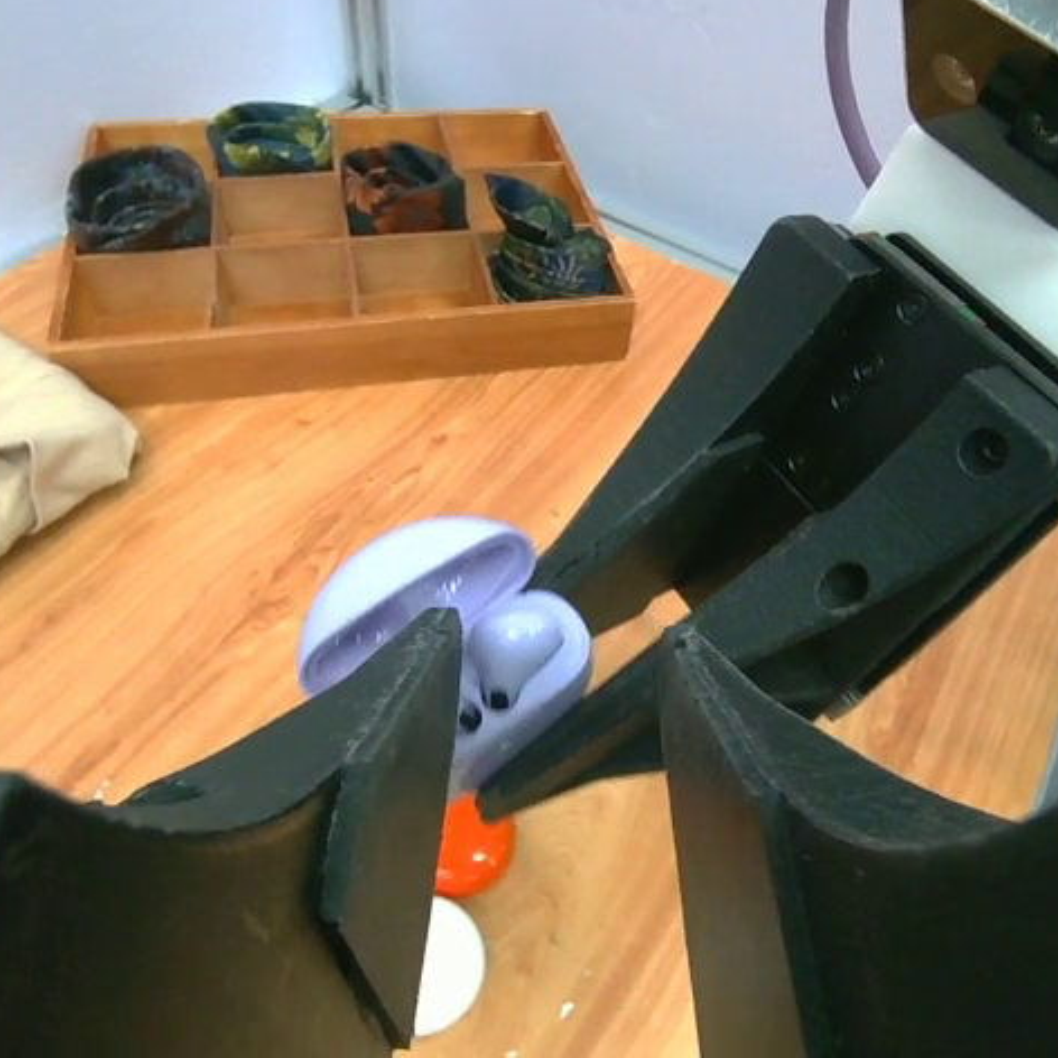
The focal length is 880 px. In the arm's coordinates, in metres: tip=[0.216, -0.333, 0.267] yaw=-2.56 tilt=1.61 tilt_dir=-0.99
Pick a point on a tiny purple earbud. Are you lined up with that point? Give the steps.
Tiny purple earbud: at (512, 644)
Going straight down, the gripper lands at: (551, 657)
Gap right in the image ≈ -0.007 m
Gap up in the image ≈ 0.000 m
Image right, in the arm's axes = (cos(yaw), sin(yaw)) = (cos(-2.56), sin(-2.56)) = (-0.836, -0.549)
Image up, in the arm's axes = (-sin(yaw), cos(yaw)) = (0.549, -0.836)
Move = gap right · image right + gap up · image up = -0.007 · (-0.836, -0.549) + 0.000 · (0.549, -0.836) = (0.006, 0.004) m
New position = tip + move = (0.216, -0.333) + (0.006, 0.004) = (0.222, -0.329) m
Distance to move = √(0.006² + 0.004²) = 0.007 m
Lined up (within 0.02 m)? 0.007 < 0.02, so yes
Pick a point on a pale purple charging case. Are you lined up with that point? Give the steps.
Pale purple charging case: at (462, 563)
Going straight down, the gripper lands at: (551, 657)
Gap right in the image ≈ -0.016 m
Gap up in the image ≈ 0.013 m
Image right, in the arm's axes = (cos(yaw), sin(yaw)) = (cos(-2.56), sin(-2.56)) = (-0.836, -0.549)
Image up, in the arm's axes = (-sin(yaw), cos(yaw)) = (0.549, -0.836)
Move = gap right · image right + gap up · image up = -0.016 · (-0.836, -0.549) + 0.013 · (0.549, -0.836) = (0.021, -0.002) m
New position = tip + move = (0.216, -0.333) + (0.021, -0.002) = (0.237, -0.335) m
Distance to move = √(0.021² + (-0.002)²) = 0.021 m
Lined up (within 0.02 m)? 0.021 ≥ 0.02, so no
